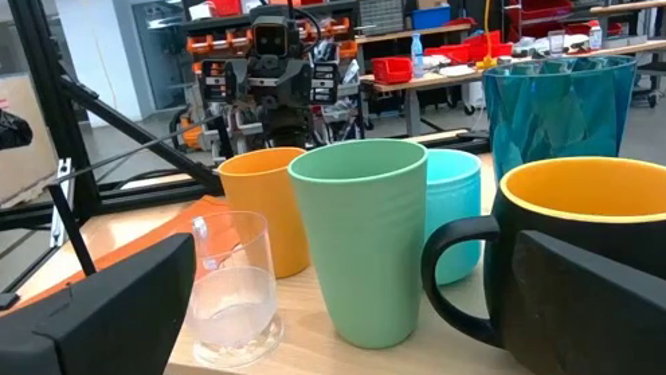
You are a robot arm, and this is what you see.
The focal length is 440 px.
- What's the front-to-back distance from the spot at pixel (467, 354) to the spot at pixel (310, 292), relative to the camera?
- 86 millimetres farther.
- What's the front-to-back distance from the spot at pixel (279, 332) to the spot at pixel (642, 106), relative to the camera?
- 3459 millimetres farther.
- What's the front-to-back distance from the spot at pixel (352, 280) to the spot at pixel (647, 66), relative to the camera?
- 3091 millimetres farther.
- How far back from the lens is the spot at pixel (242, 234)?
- 313 millimetres.
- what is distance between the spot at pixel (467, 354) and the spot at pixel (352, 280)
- Estimated: 86 millimetres.
